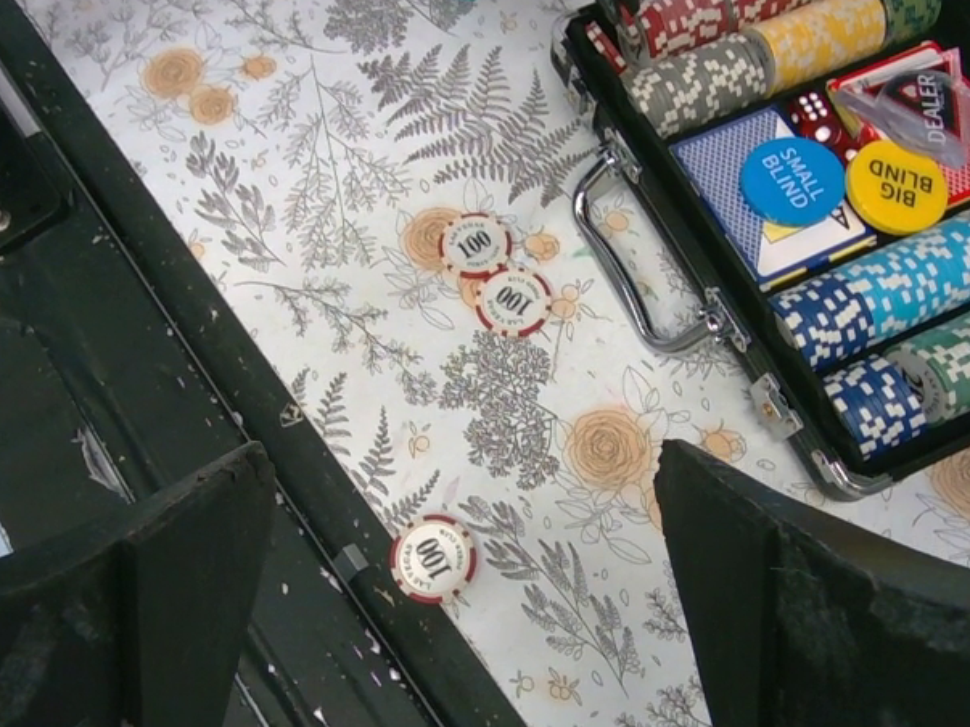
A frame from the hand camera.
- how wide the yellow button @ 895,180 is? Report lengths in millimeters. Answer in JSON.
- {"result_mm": 50}
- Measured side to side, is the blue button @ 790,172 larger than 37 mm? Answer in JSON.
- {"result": true}
